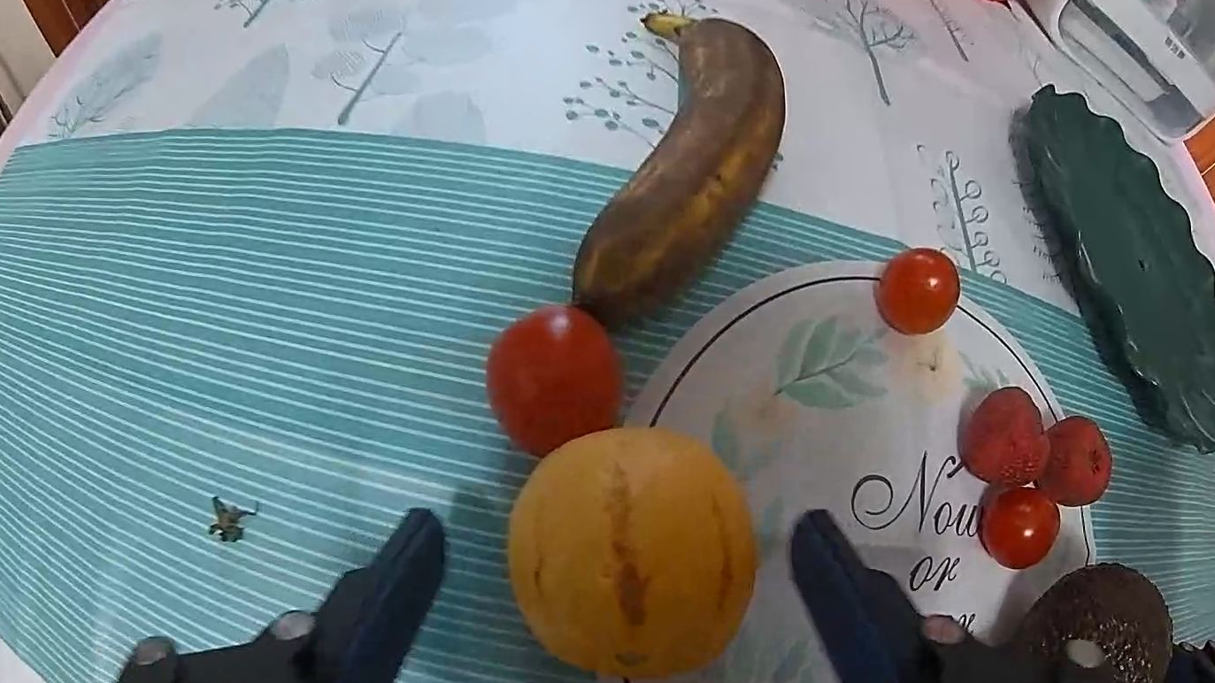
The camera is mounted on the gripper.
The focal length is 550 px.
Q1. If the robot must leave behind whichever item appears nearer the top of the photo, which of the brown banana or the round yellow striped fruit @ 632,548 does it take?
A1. The round yellow striped fruit

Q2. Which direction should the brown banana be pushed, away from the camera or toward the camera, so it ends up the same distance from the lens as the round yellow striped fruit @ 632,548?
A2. Toward the camera

